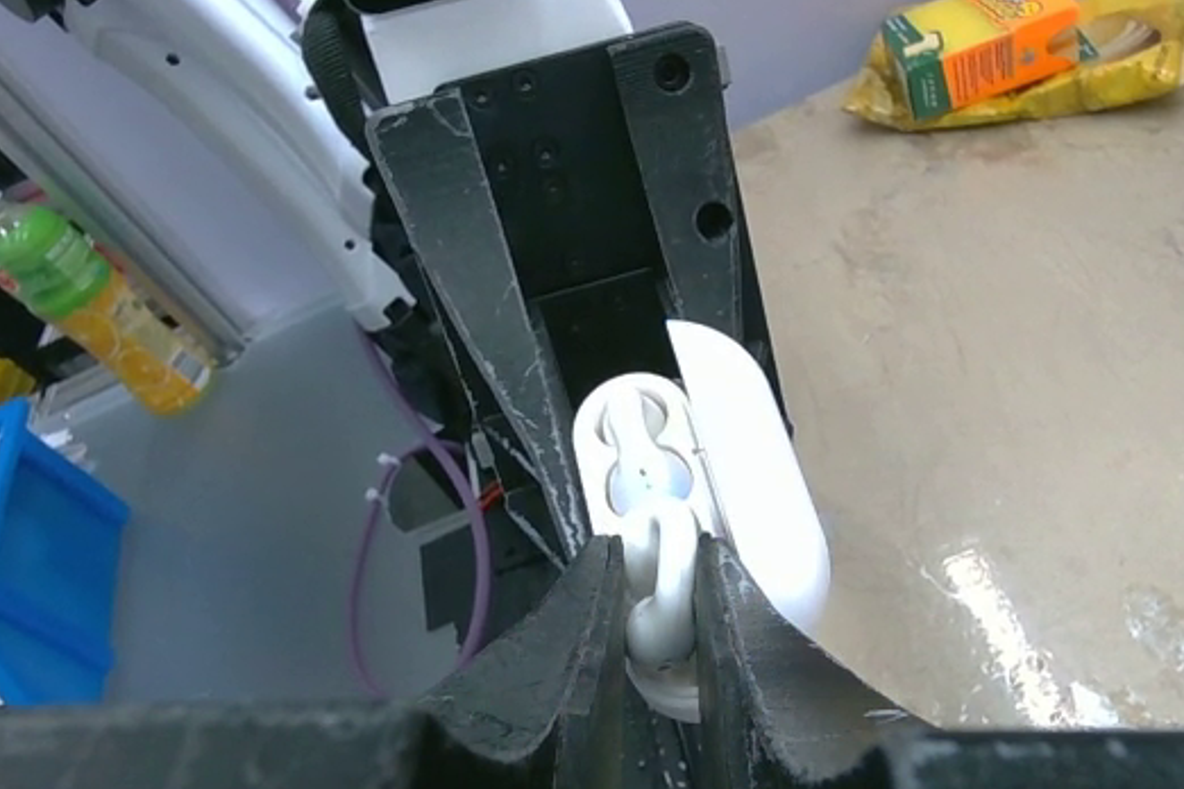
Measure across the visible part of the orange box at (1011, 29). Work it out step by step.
Real size ≈ 12.1 cm
Endpoints: (898, 72), (1077, 5)
Size in the image = √((1077 − 898)² + (72 − 5)²) = 191 px
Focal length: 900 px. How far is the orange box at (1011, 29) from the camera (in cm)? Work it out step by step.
Distance from the camera = focal length × real size ÷ size in the image = 900 × 12.1 ÷ 191 = 57.0 cm
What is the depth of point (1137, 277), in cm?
51.7
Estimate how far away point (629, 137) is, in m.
0.188
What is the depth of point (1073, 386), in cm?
48.6
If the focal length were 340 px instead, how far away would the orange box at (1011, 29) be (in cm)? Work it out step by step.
Distance from the camera = focal length × real size ÷ size in the image = 340 × 12.1 ÷ 191 = 21.5 cm
